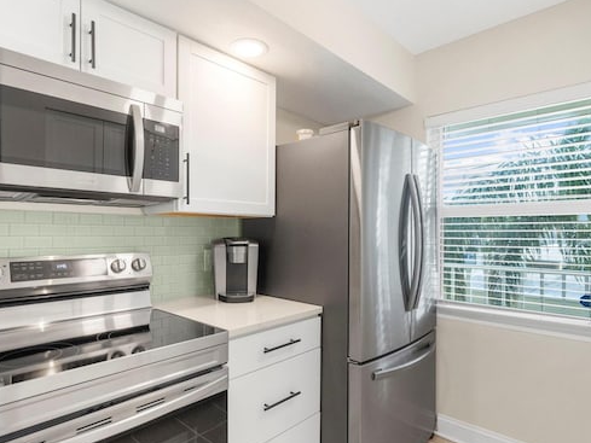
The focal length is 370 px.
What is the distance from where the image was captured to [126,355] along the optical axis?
1.09 m

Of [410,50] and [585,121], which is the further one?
[410,50]

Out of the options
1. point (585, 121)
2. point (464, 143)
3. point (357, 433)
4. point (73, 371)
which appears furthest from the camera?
point (464, 143)

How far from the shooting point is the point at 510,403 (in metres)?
2.18

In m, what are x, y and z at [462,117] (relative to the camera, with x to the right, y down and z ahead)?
(1.04, -0.65, 2.42)

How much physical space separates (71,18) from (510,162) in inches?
91.1

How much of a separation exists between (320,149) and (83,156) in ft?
3.65

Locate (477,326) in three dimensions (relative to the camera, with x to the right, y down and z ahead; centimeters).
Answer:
(111, 65, 232)

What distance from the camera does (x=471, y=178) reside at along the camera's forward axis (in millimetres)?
2406

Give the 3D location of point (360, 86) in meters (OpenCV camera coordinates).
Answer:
(0.38, -0.81, 2.27)

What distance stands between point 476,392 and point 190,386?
187 cm

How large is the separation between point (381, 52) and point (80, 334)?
2.16 m

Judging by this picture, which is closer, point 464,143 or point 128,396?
point 128,396

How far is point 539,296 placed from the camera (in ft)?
7.07

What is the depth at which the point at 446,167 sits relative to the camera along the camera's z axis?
2.50 metres

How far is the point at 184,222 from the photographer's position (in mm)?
2027

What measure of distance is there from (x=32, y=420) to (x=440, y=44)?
9.26ft

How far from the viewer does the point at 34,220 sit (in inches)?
56.9

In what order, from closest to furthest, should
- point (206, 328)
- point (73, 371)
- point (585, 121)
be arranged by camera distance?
point (73, 371), point (206, 328), point (585, 121)

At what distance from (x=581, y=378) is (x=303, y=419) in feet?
4.78

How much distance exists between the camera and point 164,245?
1.92 meters

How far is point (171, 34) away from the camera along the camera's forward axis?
159 centimetres
